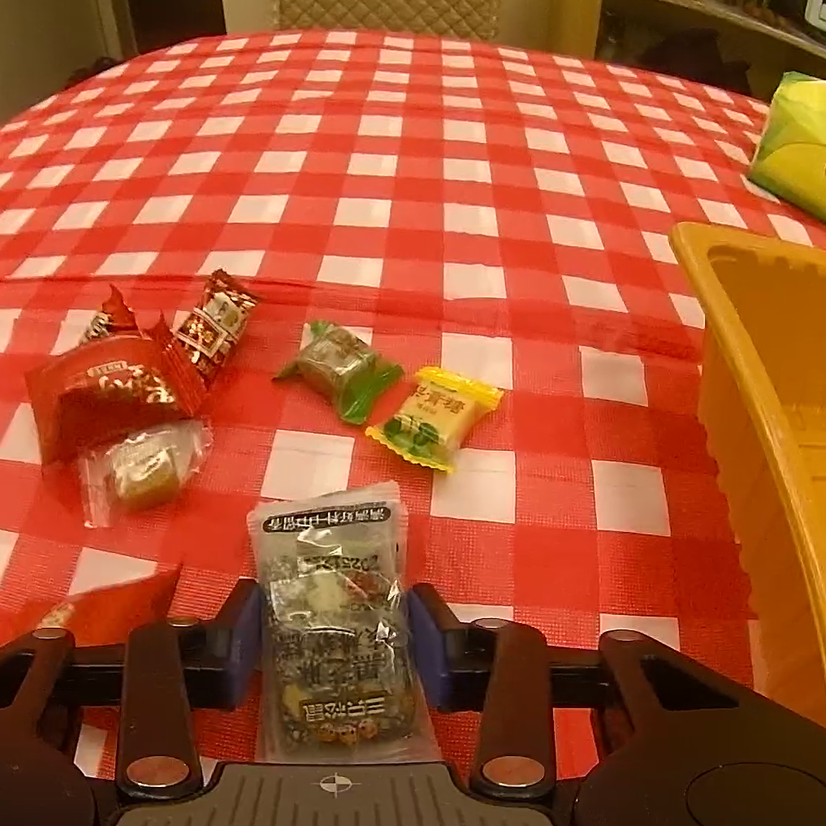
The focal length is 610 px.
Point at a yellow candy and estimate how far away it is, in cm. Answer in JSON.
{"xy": [434, 421], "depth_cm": 19.9}
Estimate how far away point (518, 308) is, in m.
0.244
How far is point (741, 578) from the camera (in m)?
0.168
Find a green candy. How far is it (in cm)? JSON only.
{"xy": [341, 369], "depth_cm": 21.2}
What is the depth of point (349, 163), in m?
0.331
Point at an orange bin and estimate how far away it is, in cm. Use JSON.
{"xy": [824, 409], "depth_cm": 20.6}
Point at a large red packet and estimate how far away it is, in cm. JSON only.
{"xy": [101, 397], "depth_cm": 19.7}
